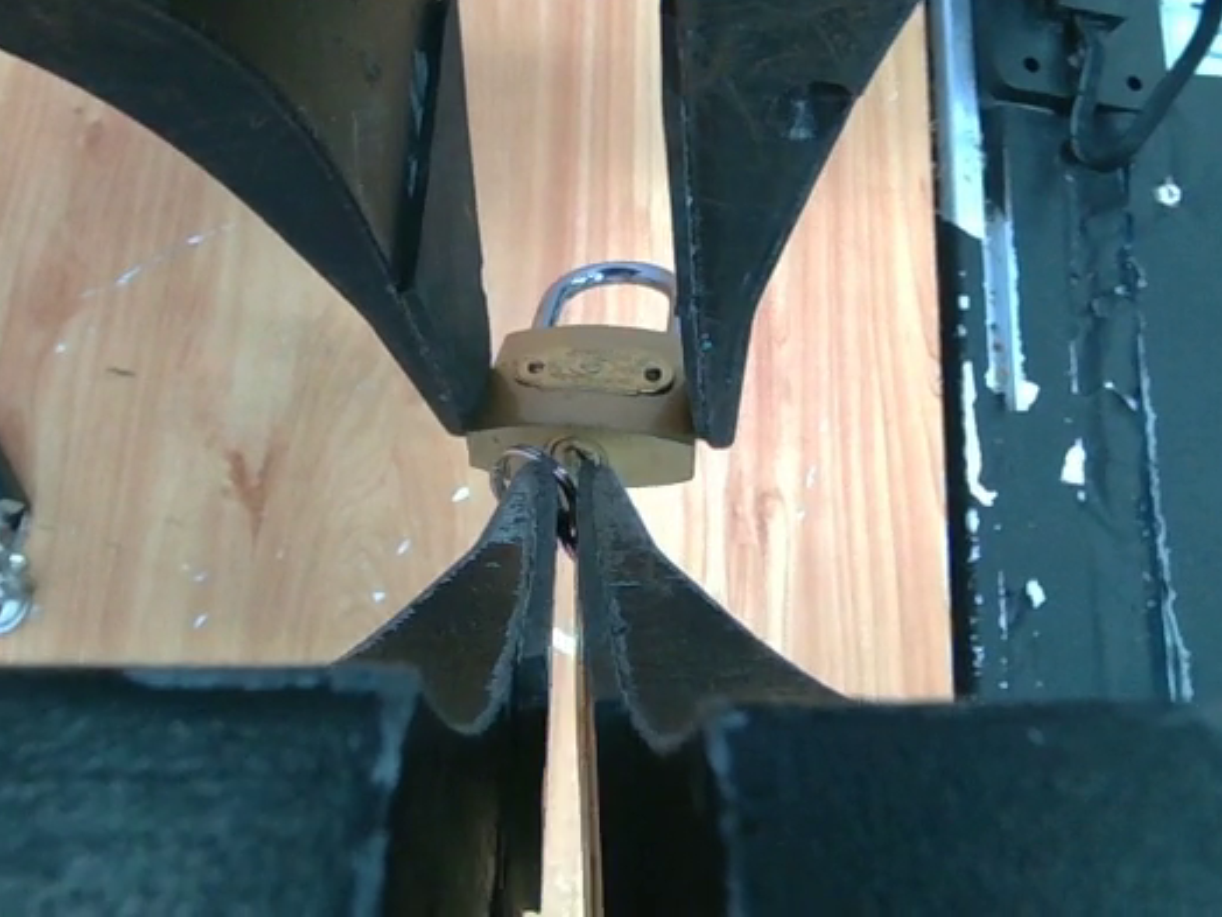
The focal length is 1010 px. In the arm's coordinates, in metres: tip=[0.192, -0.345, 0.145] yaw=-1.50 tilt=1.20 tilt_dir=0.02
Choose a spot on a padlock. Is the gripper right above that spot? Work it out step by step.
Padlock: pixel (586, 390)
Where the gripper would land: (509, 578)
Gap right in the image ≈ 0.003 m
Gap up in the image ≈ 0.018 m
Image right, in the arm's axes = (cos(yaw), sin(yaw)) = (cos(-1.50), sin(-1.50)) = (0.071, -0.997)
Image up, in the arm's axes = (-sin(yaw), cos(yaw)) = (0.997, 0.071)
Move = gap right × image right + gap up × image up = 0.003 × (0.071, -0.997) + 0.018 × (0.997, 0.071) = (0.018, -0.002) m
Target = tip + move = (0.192, -0.345) + (0.018, -0.002) = (0.210, -0.347) m
Length of the move = √(0.018² + (-0.002)²) = 0.018 m
Lined up (within 0.02 m)? 0.018 < 0.02, so yes
